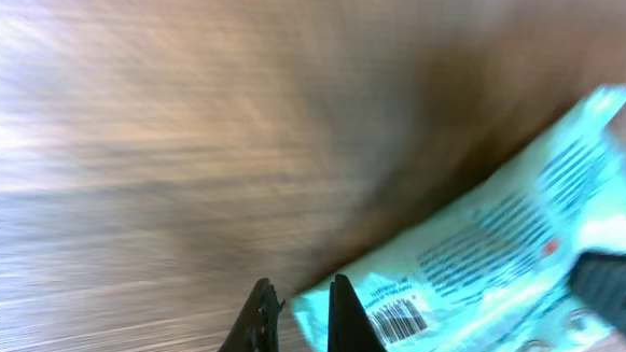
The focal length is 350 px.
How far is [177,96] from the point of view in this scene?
9.4 cm

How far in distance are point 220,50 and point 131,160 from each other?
0.127ft

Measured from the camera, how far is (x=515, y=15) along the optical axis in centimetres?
12.0

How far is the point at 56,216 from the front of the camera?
0.305 ft

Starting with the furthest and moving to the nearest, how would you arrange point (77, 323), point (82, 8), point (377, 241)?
point (377, 241), point (77, 323), point (82, 8)

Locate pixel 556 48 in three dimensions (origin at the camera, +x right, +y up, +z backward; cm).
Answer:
(9.2, 4.8, -13.0)

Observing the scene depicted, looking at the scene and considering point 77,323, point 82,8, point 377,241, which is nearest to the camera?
point 82,8

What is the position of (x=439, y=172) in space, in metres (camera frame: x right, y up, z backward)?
(0.047, 0.001, -0.129)

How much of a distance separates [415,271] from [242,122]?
7.5cm

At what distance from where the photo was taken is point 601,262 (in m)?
0.119

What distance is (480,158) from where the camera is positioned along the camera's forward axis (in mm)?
133

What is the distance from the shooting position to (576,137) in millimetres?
116

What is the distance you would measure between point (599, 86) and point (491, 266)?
0.093 m

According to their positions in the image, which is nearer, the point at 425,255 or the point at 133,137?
the point at 133,137

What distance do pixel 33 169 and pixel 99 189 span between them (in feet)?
0.051

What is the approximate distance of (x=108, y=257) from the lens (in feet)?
0.330

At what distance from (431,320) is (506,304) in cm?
2.7

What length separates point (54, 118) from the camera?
8.7 cm

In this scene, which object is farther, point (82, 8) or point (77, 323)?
point (77, 323)

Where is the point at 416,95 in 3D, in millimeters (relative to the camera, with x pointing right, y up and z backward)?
(35, 27, -117)

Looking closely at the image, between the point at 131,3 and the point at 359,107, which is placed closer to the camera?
the point at 131,3

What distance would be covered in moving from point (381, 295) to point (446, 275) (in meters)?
0.023

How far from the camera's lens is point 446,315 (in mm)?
117
